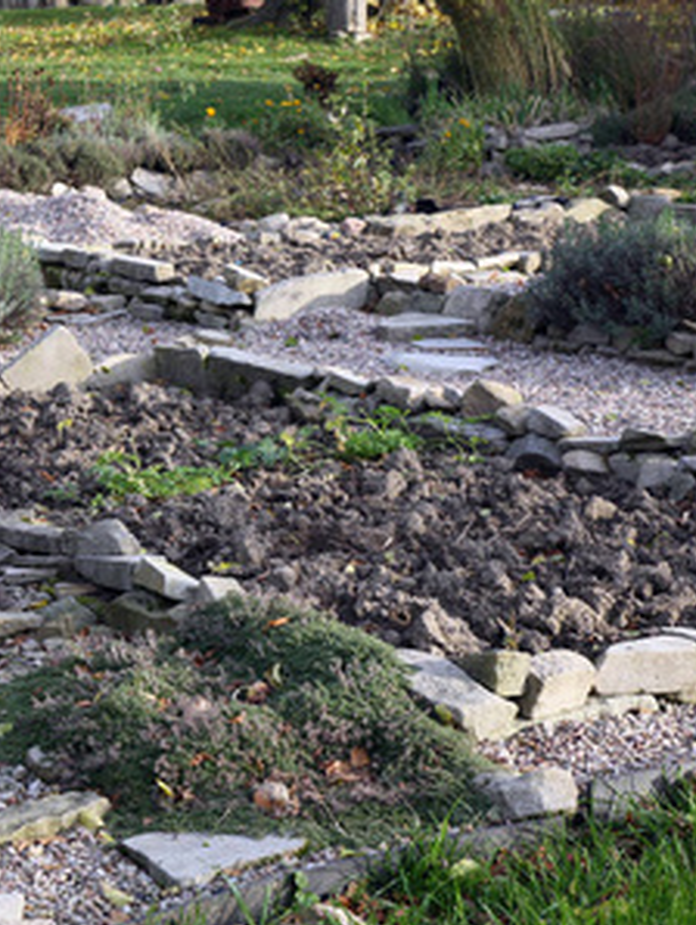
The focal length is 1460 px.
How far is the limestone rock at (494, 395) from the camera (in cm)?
616.0
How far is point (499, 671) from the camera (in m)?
3.648
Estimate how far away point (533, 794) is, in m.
3.084
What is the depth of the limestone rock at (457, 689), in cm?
354.9
